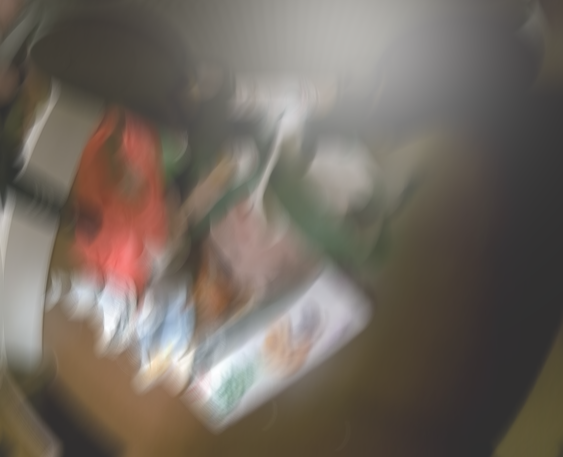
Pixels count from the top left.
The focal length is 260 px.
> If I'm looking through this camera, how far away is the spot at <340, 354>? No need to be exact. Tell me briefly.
I'd say 232 millimeters.
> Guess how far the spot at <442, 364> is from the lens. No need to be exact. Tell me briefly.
That's 210 millimeters.
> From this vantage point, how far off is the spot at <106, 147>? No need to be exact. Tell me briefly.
Estimated at 322 millimeters.
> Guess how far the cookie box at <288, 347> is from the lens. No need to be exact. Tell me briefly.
Roughly 195 millimeters from the viewpoint.
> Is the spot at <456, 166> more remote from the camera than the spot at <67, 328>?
No.
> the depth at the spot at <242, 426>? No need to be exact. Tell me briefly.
It's about 234 millimeters away.
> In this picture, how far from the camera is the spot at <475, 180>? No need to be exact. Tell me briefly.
Depth: 232 millimeters.
